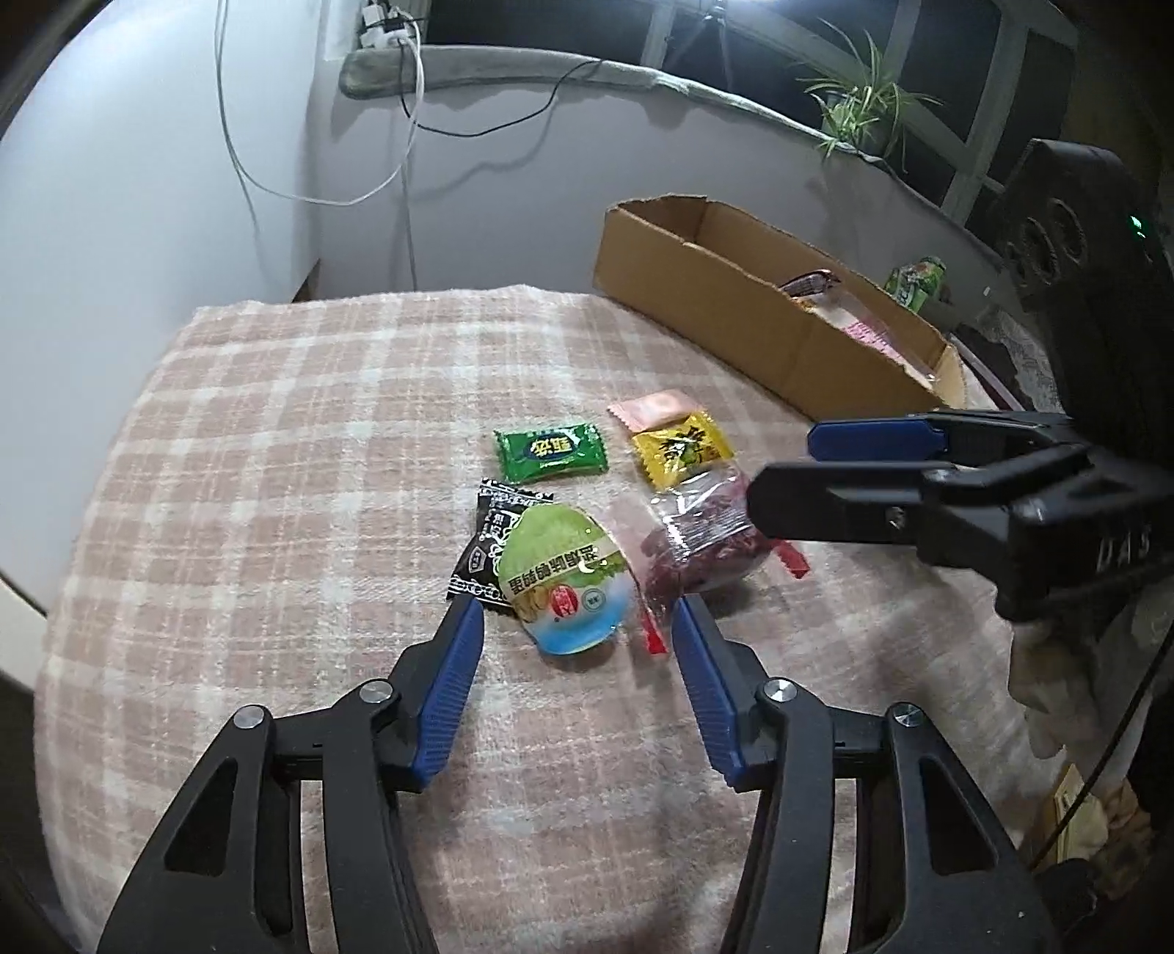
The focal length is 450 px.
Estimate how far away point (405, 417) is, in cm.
18.9
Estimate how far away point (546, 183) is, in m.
0.55
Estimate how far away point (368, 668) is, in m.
0.12
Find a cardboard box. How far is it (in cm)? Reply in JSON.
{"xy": [695, 263], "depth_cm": 23.1}
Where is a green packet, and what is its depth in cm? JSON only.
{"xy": [556, 452], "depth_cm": 18.6}
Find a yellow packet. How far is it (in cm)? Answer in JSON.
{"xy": [674, 452], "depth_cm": 19.4}
